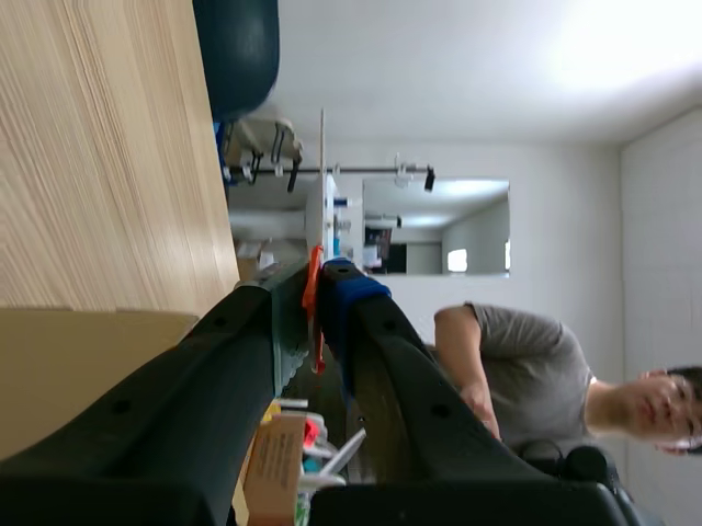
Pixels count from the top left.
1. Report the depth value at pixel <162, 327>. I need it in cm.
about 18.5 cm
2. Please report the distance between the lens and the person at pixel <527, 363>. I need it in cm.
about 95.8 cm
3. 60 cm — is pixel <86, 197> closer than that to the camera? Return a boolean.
true
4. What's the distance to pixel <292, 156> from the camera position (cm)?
about 230.1 cm
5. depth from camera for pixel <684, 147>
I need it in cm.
about 202.8 cm
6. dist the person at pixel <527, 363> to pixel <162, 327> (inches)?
about 36.4 in
